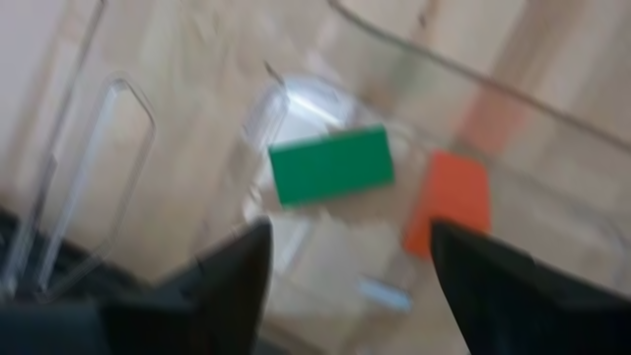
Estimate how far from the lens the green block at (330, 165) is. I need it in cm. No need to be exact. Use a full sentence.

From the viewpoint of this photo, the green block at (330, 165) is 17 cm away.

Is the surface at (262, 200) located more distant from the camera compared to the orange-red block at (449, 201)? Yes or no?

yes

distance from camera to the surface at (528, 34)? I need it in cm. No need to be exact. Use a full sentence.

The distance between the lens and the surface at (528, 34) is 17 cm.

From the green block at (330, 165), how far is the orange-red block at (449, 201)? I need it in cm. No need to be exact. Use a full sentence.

Going straight from the green block at (330, 165) to the orange-red block at (449, 201) covers 6 cm.

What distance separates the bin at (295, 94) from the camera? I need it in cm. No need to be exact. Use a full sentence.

Measured from the camera, the bin at (295, 94) is 18 cm away.

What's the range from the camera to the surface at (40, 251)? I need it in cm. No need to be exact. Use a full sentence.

The camera sees the surface at (40, 251) at a depth of 18 cm.

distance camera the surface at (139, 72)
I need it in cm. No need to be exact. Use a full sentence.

Relative to the camera, the surface at (139, 72) sits at a depth of 19 cm.

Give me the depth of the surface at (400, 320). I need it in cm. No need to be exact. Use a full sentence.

Relative to the camera, the surface at (400, 320) sits at a depth of 20 cm.

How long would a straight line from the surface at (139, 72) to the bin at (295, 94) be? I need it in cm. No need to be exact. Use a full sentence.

The direct distance between the surface at (139, 72) and the bin at (295, 94) works out to 9 cm.

